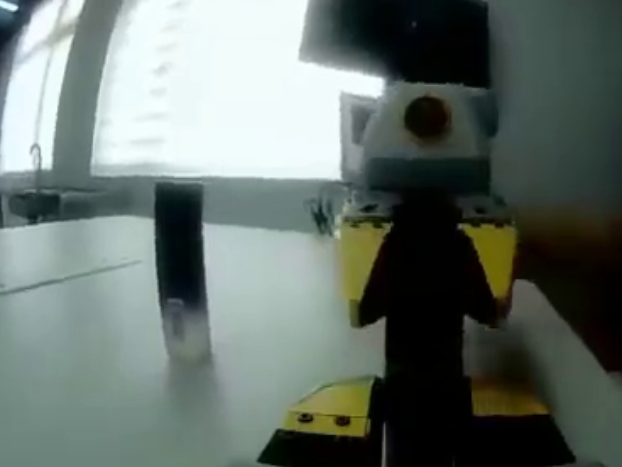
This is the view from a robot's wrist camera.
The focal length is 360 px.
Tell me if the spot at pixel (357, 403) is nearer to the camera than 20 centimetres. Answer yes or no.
Yes
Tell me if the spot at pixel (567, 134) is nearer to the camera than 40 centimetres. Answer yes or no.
No
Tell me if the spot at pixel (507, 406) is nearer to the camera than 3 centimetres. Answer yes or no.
No
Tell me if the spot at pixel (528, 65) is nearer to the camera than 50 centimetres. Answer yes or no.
No
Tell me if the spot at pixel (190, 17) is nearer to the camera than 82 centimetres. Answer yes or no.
No
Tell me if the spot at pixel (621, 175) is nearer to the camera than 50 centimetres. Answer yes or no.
No
